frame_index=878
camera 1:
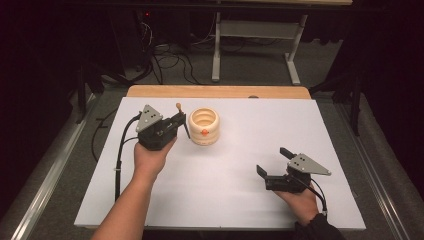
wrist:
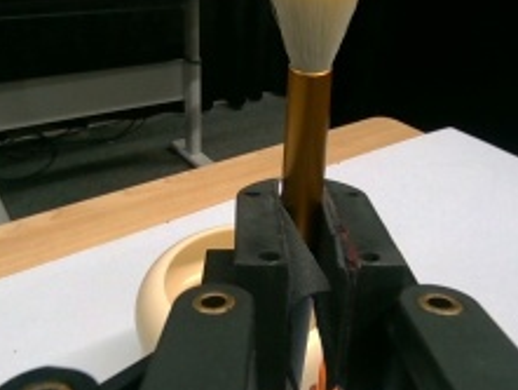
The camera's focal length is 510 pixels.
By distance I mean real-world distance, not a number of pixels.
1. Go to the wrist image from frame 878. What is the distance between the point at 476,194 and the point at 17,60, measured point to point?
Best guess: 57.2 inches.
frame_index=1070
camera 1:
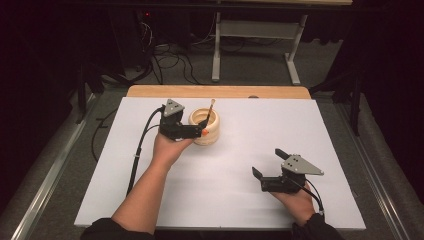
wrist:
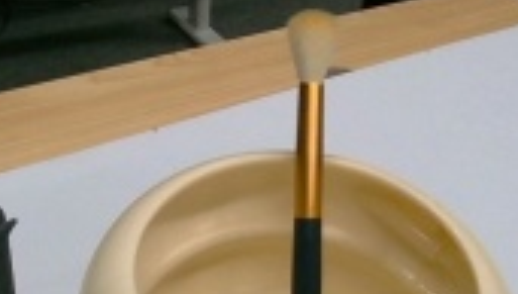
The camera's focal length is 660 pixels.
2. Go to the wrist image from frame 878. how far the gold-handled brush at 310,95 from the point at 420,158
It's about 19.5 inches.
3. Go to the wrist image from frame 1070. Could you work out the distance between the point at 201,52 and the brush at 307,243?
Best guess: 12.5 inches.
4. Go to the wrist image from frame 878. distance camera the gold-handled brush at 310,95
The depth is 3.7 inches.
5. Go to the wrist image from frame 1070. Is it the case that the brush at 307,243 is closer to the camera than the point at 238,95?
yes
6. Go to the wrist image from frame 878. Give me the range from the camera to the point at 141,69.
I'd estimate 68.8 inches.
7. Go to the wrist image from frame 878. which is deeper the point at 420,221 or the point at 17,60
That would be the point at 17,60.
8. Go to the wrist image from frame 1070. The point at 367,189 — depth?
It's about 7.1 inches away.
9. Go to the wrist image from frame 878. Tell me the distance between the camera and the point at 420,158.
Maybe 22.0 inches.
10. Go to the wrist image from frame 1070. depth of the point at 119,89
The depth is 16.4 inches.
